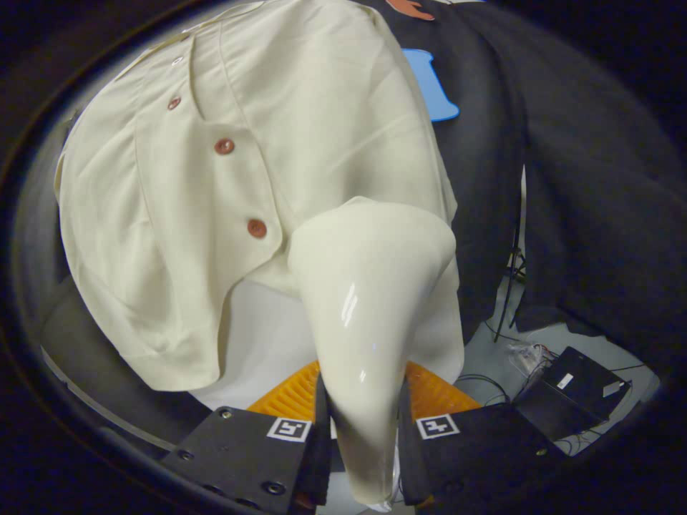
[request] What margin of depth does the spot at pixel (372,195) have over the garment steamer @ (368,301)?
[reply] My estimate is 7 cm.
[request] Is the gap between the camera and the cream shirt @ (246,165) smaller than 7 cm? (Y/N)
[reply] N
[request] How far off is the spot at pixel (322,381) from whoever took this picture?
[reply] It's 11 cm away.
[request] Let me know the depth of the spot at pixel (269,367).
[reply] Maybe 19 cm.
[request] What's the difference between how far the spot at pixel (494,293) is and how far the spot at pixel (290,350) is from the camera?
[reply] 60 cm.
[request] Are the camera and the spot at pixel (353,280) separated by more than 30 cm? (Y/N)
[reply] N
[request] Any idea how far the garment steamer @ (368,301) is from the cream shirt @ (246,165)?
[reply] About 14 cm apart.
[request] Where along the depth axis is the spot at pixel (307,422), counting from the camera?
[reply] The camera is 6 cm from the spot at pixel (307,422).
